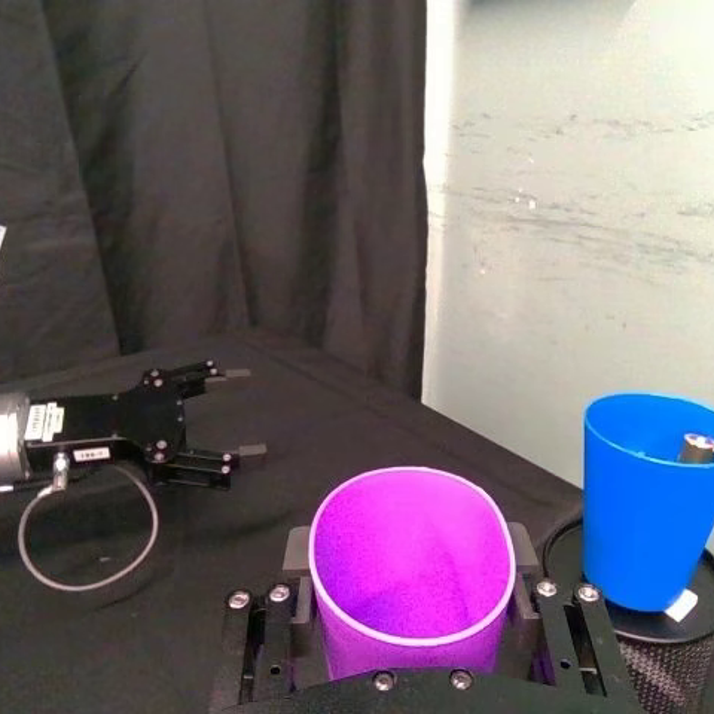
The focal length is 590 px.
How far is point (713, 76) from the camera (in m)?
0.61
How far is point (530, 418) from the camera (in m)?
0.94
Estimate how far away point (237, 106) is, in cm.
79.3
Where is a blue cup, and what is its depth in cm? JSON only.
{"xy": [653, 506], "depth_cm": 22.4}
